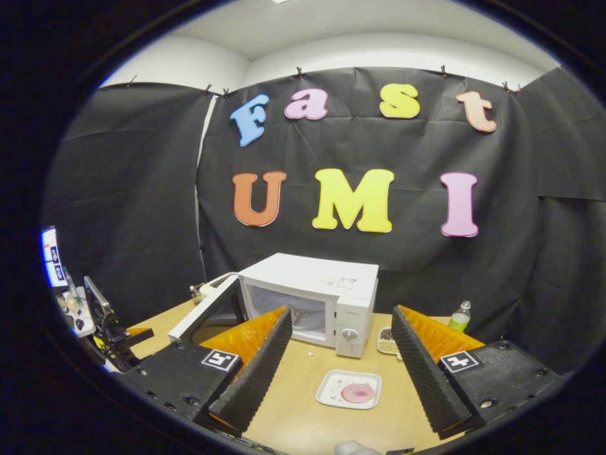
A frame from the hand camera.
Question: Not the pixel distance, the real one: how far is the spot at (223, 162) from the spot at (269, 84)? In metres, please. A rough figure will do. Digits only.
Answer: 0.63

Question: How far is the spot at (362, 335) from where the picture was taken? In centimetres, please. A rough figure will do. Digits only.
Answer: 44

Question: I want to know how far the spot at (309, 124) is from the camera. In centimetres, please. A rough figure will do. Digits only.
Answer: 90

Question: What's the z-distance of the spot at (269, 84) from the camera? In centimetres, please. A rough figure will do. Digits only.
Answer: 96

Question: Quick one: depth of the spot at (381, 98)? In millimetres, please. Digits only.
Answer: 756

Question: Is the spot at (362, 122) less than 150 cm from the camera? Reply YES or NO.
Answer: YES

